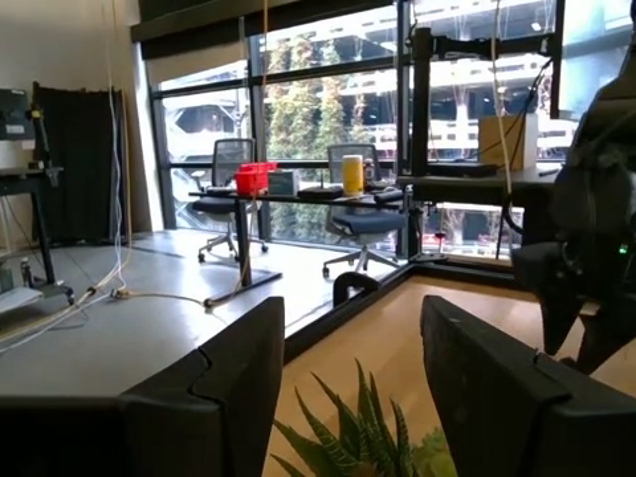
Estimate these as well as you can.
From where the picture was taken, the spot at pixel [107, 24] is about 3.98m away.
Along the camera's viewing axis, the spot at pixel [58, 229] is 4.01m out.
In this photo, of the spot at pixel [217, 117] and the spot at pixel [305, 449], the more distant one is the spot at pixel [217, 117].
